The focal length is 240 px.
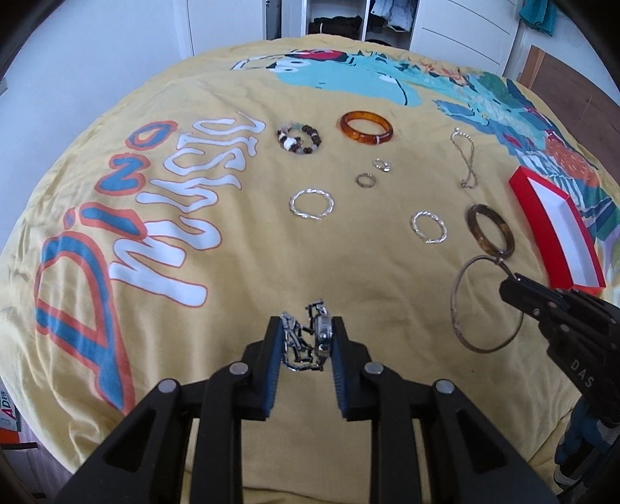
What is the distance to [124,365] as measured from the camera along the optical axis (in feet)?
0.402

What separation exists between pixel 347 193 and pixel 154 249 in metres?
0.185

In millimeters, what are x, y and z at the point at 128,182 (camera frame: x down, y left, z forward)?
(-95, 213, 214)

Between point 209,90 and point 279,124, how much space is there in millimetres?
215

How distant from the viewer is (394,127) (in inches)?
11.71

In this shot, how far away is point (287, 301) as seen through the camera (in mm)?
163

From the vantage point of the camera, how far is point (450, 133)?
316 mm

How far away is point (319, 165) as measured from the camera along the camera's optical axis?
0.246 metres

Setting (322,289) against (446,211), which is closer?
(322,289)

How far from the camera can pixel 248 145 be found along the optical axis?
10.03 inches

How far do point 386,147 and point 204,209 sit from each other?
0.232 meters

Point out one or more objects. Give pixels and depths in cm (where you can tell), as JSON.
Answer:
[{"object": "bunched silver chain-link watch", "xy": [310, 337]}, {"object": "yellow bedspread", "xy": [233, 271], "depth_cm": 16.8}]

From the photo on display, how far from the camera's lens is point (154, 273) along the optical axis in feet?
0.526

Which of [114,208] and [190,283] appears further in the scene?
[114,208]

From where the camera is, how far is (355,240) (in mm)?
195

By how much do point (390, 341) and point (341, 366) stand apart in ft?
0.287

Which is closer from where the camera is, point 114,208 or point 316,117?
point 114,208

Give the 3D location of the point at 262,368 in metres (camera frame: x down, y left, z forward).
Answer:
(0.037, 0.015, 0.077)
